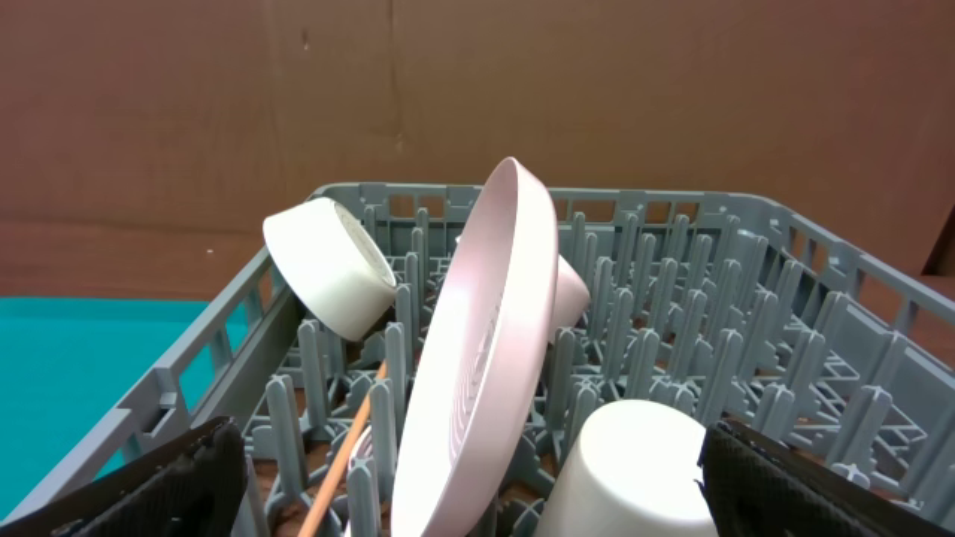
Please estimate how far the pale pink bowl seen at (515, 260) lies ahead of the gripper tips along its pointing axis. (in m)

0.071 m

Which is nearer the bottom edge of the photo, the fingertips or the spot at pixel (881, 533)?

the spot at pixel (881, 533)

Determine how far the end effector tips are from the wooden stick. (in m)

0.191 m

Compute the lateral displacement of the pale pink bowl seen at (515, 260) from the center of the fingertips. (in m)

right: 0.013 m

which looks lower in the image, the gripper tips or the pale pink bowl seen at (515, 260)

the gripper tips

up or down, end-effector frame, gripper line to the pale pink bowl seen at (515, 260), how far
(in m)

up: 0.008 m

